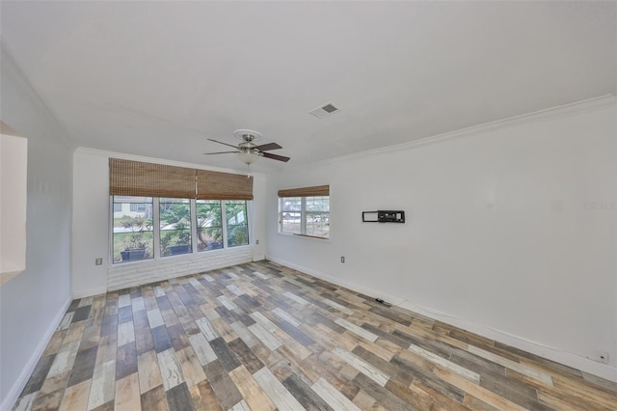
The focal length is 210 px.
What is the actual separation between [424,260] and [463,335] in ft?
3.05

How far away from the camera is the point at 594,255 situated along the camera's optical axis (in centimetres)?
197

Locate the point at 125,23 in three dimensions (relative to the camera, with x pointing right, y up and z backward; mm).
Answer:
(-976, 971, -1139)

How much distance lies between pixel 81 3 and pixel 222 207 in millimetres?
4482

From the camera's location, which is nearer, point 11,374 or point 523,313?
point 11,374

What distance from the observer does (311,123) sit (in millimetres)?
2453

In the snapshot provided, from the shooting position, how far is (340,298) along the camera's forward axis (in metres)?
3.49

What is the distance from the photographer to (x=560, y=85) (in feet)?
5.54

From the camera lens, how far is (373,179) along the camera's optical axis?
3.58m

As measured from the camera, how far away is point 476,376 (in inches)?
75.7

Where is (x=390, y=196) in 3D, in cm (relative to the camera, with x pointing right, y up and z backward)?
(131, 15, -338)

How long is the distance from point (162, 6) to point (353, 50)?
103 centimetres

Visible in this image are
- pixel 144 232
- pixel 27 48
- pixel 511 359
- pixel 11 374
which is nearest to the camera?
pixel 27 48

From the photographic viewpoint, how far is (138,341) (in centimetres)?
240

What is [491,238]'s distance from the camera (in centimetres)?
248

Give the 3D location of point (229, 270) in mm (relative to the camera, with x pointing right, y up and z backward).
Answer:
(-1810, -1499, -4910)

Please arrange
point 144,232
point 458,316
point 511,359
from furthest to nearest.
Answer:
point 144,232, point 458,316, point 511,359

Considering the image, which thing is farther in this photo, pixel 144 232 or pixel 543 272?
pixel 144 232

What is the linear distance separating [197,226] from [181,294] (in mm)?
1680

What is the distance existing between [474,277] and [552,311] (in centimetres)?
65

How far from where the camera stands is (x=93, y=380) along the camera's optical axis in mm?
1849

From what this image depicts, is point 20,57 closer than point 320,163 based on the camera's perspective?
Yes

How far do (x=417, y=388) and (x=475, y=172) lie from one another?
7.80 ft
